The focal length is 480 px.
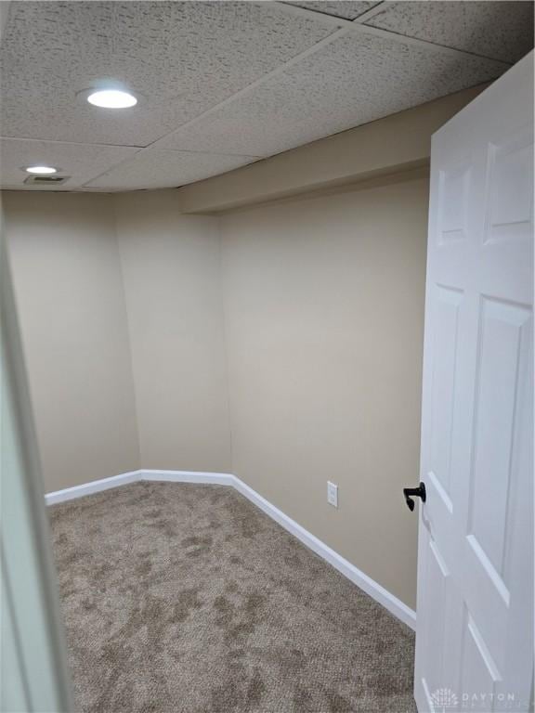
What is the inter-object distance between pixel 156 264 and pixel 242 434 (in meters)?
1.32

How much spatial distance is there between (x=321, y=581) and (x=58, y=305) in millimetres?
2372

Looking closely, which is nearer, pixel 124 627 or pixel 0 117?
pixel 0 117

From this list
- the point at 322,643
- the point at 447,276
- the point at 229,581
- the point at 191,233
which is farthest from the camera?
the point at 191,233

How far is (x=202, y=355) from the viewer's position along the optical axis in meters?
3.39

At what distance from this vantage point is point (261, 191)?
2.41 m

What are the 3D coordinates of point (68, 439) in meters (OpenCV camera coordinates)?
(-1.41, 0.59, 3.39)

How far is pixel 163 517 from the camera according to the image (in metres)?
3.15

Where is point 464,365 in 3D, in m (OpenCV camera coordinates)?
(0.50, 0.02, 1.22)

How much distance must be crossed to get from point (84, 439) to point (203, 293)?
1.36 metres

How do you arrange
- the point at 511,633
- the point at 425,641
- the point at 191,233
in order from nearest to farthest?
the point at 511,633 < the point at 425,641 < the point at 191,233

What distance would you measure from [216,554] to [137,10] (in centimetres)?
256

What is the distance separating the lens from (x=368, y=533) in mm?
2359

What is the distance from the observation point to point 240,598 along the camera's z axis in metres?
2.37

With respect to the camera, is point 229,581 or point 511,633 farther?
point 229,581

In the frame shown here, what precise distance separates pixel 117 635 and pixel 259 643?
2.14 ft

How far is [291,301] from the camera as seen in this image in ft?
8.65

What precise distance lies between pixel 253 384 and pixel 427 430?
170 centimetres

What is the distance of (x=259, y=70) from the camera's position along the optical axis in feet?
3.80

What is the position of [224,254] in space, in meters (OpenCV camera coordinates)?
(-0.29, -0.68, 3.20)

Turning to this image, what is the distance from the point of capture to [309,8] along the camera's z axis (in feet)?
2.88

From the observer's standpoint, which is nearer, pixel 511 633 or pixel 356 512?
pixel 511 633

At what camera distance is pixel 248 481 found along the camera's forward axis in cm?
336
